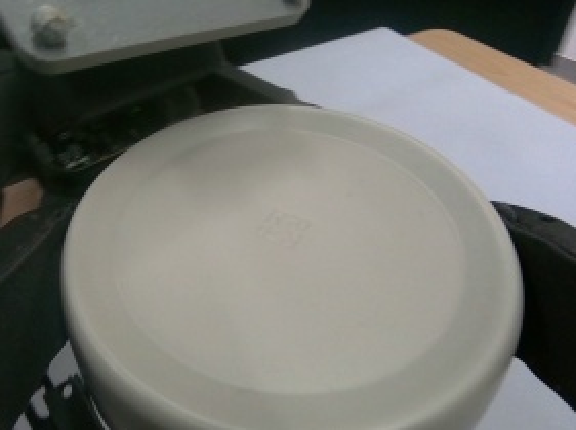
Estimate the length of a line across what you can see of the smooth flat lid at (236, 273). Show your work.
Physical size ≈ 7.1 cm
Edges: (64, 273), (519, 273)
Size in the image = 519 − 64 = 455 px
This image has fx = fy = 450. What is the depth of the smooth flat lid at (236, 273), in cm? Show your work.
Distance from the camera = focal length × physical size ÷ size in the image = 450 × 7.1 ÷ 455 = 7.0 cm
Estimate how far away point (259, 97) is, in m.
0.136
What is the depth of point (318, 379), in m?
0.058
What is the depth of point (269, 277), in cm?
7.0
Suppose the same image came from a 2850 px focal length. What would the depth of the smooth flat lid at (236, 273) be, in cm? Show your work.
Distance from the camera = focal length × physical size ÷ size in the image = 2850 × 7.1 ÷ 455 = 44.5 cm
